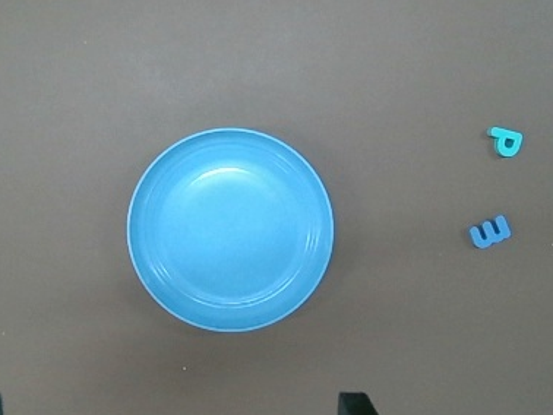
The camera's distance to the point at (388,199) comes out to 57.8 centimeters.
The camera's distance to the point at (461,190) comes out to 58.4 centimeters.
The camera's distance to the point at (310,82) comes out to 55.9 centimeters.
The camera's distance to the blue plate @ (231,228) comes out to 55.8 centimeters.
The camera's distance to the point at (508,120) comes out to 58.1 centimeters.
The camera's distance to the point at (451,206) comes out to 58.4 centimeters.
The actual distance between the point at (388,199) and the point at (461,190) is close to 7.2 centimeters.
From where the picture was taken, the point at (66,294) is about 55.8 centimeters away.
